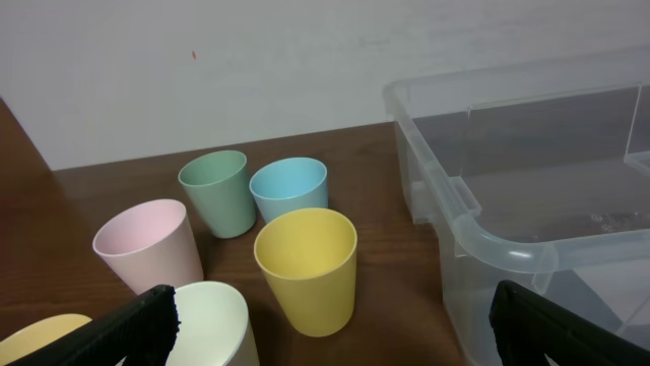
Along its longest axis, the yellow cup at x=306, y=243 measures 10.0cm.
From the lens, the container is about 39.7cm away.
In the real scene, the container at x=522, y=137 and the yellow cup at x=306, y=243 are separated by 29.8cm, point to point.
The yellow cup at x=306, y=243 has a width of 6.6cm.
